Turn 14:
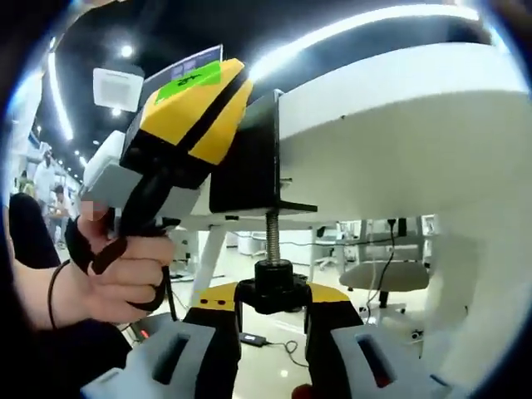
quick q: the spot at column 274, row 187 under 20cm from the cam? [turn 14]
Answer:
Yes.
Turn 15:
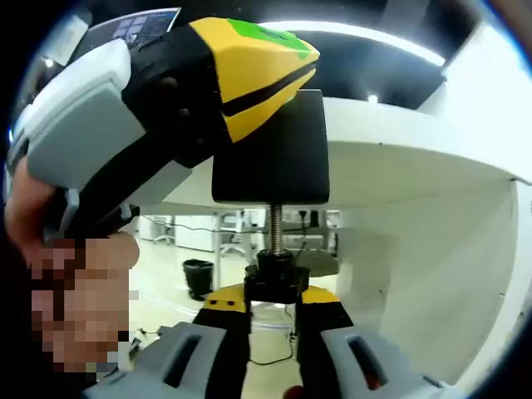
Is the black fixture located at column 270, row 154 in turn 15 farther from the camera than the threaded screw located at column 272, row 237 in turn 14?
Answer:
No.
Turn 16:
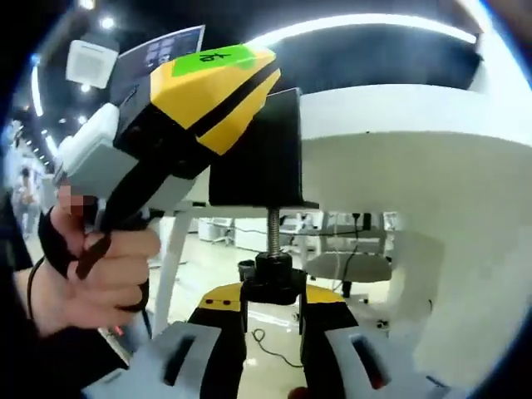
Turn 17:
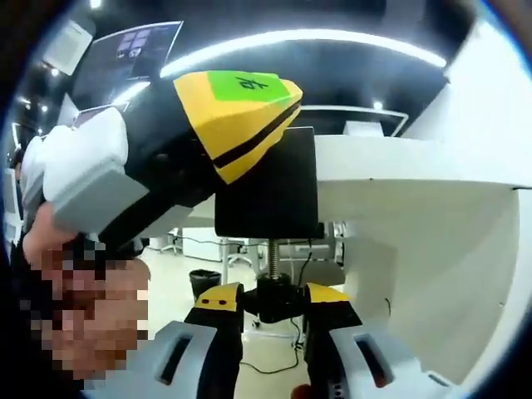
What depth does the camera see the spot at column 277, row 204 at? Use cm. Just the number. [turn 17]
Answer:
7.8
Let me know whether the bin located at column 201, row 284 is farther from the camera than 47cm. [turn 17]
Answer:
Yes.
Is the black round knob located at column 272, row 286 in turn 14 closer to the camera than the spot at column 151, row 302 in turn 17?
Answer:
Yes.
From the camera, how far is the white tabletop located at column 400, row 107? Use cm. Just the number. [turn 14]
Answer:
3.9
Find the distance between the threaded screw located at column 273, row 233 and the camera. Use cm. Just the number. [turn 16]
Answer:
9.1
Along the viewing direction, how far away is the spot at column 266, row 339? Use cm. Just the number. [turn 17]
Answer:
80.9
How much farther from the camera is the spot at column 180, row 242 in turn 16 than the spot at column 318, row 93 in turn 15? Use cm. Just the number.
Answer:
43.3
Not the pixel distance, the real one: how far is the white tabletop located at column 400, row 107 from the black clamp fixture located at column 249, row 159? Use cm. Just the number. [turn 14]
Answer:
6.3
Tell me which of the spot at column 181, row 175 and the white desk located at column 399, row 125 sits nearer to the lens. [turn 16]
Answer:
white desk located at column 399, row 125
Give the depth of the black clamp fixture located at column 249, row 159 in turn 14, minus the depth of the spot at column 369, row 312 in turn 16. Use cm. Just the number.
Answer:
-82.2
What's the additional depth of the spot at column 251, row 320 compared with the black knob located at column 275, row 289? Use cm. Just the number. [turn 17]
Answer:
94.3
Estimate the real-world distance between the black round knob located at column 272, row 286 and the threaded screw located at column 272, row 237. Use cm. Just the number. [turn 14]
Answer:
2.7
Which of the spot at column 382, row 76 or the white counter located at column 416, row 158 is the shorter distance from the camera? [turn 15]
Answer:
white counter located at column 416, row 158
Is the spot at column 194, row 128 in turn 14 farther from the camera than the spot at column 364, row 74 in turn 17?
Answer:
No.
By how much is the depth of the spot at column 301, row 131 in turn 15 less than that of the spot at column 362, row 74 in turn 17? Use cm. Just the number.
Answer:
194.3
